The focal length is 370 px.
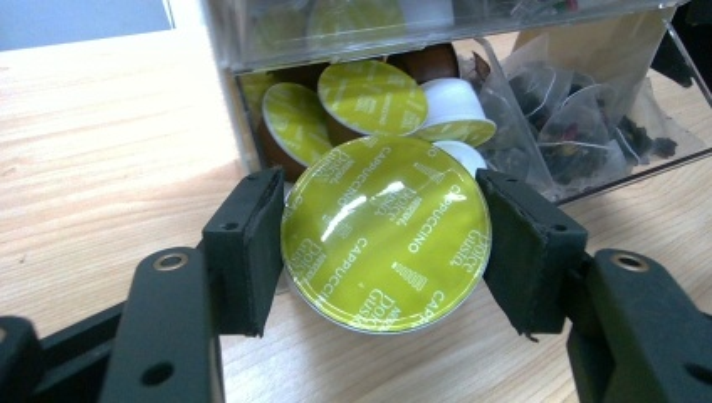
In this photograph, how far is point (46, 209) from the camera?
0.803ft

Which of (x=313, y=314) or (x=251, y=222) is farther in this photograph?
(x=313, y=314)

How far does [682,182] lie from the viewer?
0.297m

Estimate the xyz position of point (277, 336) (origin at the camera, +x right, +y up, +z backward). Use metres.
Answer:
(-0.043, -0.074, -0.198)

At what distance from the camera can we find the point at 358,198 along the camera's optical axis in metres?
0.087

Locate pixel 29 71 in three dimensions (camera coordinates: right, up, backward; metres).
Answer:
(-0.315, 0.126, -0.349)

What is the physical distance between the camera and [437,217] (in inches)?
3.37

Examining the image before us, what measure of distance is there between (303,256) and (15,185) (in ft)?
0.945

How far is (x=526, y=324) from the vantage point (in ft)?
0.252

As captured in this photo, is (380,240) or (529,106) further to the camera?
(529,106)

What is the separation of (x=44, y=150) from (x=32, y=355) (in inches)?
11.91

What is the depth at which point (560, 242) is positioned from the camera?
7.0cm

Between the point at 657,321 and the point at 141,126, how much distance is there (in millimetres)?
347

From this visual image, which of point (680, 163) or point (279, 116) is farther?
point (680, 163)

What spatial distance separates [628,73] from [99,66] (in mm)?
458

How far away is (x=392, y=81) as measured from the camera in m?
0.176

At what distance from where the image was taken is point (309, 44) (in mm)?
145

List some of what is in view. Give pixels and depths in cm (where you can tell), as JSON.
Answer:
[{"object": "clear drawer", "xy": [627, 158]}, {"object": "green-lidded capsule", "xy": [387, 232], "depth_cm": 8.4}]
